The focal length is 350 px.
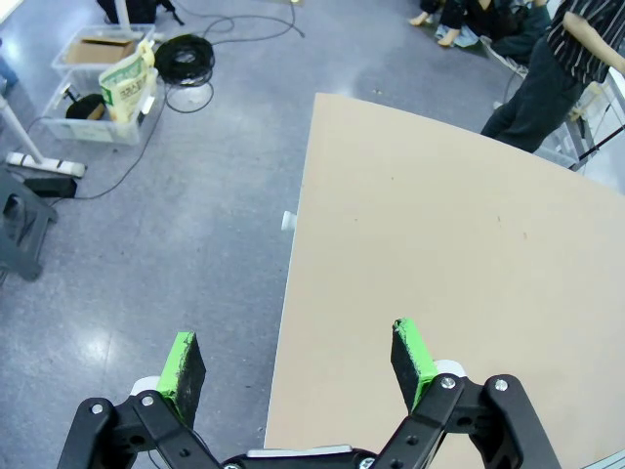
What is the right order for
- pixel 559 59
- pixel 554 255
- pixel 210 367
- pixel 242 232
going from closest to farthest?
pixel 554 255, pixel 559 59, pixel 210 367, pixel 242 232

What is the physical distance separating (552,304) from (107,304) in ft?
4.967

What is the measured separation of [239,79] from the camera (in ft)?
5.805

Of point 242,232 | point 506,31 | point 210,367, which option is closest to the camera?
point 210,367

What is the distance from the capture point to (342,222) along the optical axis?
47.0 centimetres

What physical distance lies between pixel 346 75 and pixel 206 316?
1.530 metres

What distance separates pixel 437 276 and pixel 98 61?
2031mm

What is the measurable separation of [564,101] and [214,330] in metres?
1.560

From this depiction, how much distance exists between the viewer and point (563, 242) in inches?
21.26

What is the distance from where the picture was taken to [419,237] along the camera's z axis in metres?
0.484

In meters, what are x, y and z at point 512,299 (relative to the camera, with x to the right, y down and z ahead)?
(0.292, 0.072, 0.478)

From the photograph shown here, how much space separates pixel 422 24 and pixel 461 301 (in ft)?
8.740

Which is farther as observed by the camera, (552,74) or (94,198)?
(94,198)

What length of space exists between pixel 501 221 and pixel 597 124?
9.459ft

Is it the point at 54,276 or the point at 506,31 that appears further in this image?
the point at 506,31

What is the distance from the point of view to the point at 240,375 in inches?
50.35

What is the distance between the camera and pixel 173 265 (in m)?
1.389

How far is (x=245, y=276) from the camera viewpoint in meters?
1.414

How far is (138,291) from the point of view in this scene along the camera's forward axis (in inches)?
52.45

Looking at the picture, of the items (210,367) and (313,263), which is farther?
(210,367)

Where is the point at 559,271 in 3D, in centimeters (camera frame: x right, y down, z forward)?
(41.6, 3.3, 51.6)

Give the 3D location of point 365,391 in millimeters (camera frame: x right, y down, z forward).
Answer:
(55, 165, 395)

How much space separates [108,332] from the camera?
1.256 metres
